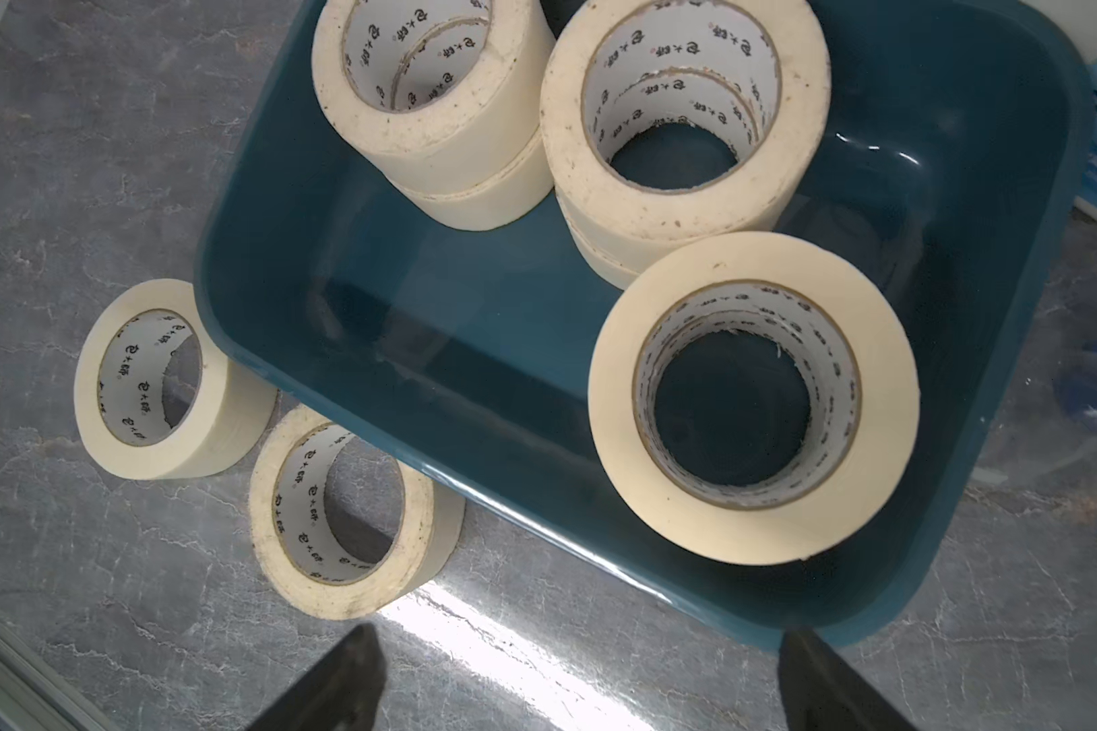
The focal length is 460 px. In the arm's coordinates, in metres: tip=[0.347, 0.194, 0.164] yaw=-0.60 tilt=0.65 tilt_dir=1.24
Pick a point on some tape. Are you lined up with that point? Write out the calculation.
Tape: at (724, 69)
Going straight down, the gripper lands at: (618, 572)
Gap right in the picture: about 0.049 m
Gap up in the picture: about 0.210 m
Picture right, in the arm's axes = (cos(yaw), sin(yaw)) = (cos(-0.60), sin(-0.60)) = (0.825, -0.565)
Picture up, in the arm's axes = (-sin(yaw), cos(yaw)) = (0.565, 0.825)
Move = gap right * picture right + gap up * picture up = 0.049 * (0.825, -0.565) + 0.210 * (0.565, 0.825) = (0.159, 0.146) m
New position = tip + move = (0.347, 0.194) + (0.159, 0.146) = (0.506, 0.340) m
Distance to move = sqrt(0.159^2 + 0.146^2) = 0.216 m
Lined up (within 0.02 m)? 0.216 >= 0.02, so no
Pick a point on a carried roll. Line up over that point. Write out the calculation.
Carried roll: at (427, 77)
Going straight down, the gripper lands at: (618, 572)
Gap right in the picture: about -0.115 m
Gap up in the picture: about 0.248 m
Picture right, in the arm's axes = (cos(yaw), sin(yaw)) = (cos(-0.60), sin(-0.60)) = (0.825, -0.565)
Picture up, in the arm's axes = (-sin(yaw), cos(yaw)) = (0.565, 0.825)
Move = gap right * picture right + gap up * picture up = -0.115 * (0.825, -0.565) + 0.248 * (0.565, 0.825) = (0.045, 0.270) m
New position = tip + move = (0.347, 0.194) + (0.045, 0.270) = (0.392, 0.464) m
Distance to move = sqrt(0.045^2 + 0.270^2) = 0.274 m
Already lined up (within 0.02 m)? 0.274 >= 0.02, so no
